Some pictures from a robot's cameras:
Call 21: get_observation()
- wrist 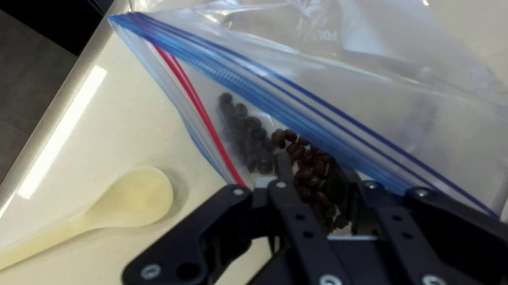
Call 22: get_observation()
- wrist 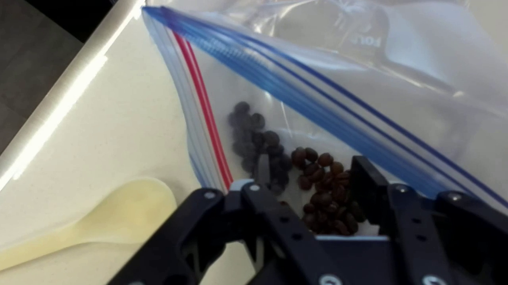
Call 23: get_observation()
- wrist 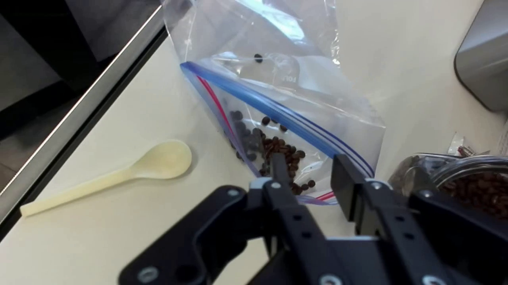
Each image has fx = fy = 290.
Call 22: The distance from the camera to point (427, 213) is 10.0 cm.
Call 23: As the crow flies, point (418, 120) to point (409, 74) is 6.7 cm.
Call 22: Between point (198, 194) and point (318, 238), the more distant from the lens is point (198, 194).
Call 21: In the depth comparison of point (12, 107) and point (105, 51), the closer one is point (105, 51).
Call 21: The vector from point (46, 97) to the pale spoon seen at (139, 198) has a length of 112.7 cm.
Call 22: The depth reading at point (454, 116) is 20.0 cm.
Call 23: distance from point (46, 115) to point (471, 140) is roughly 119.9 cm
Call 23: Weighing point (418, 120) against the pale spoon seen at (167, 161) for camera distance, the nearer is the pale spoon seen at (167, 161).
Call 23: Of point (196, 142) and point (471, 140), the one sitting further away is point (471, 140).
